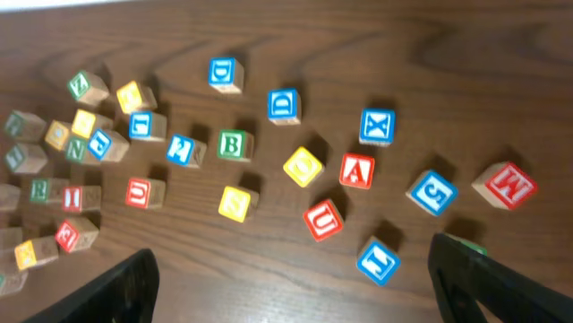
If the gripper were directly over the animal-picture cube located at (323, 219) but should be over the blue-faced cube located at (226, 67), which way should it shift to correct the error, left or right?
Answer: Left.
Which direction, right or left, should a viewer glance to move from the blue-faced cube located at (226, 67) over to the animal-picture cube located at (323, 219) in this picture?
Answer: Right.
